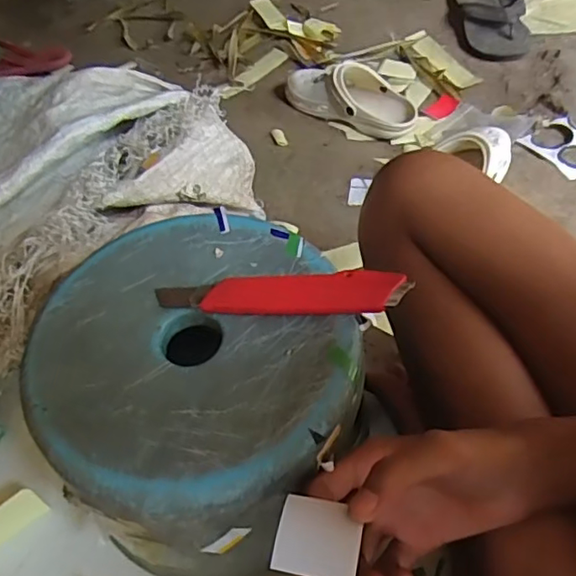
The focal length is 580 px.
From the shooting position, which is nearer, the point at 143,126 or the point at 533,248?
the point at 533,248

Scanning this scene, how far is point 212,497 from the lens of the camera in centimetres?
32.6

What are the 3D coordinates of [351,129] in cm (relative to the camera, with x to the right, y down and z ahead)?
(10.7, -26.8, 98.5)

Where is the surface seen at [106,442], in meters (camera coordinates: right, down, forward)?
(-0.109, 0.093, 0.347)

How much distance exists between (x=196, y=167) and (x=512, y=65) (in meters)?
0.678

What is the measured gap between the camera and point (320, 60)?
111.3cm

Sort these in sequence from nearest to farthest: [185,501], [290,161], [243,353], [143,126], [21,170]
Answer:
[185,501] → [243,353] → [21,170] → [143,126] → [290,161]

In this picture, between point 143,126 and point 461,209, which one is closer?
point 461,209

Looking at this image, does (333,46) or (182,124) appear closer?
(182,124)

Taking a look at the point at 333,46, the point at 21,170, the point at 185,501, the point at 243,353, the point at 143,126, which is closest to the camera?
the point at 185,501

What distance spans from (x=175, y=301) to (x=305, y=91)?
0.693 metres

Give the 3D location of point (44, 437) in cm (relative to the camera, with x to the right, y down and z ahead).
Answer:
(-15.0, 9.2, 35.5)

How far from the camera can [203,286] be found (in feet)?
1.358

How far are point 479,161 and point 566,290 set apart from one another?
404mm

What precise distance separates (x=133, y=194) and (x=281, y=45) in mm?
690

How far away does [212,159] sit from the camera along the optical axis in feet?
2.227

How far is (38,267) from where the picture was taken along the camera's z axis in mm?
510

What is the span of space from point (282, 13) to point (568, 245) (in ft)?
3.114

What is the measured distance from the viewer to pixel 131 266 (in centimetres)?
42.9

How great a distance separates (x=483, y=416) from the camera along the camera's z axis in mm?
427

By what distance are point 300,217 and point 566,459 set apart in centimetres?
55.4

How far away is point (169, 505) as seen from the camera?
0.324 meters

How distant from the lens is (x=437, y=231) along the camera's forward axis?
463mm
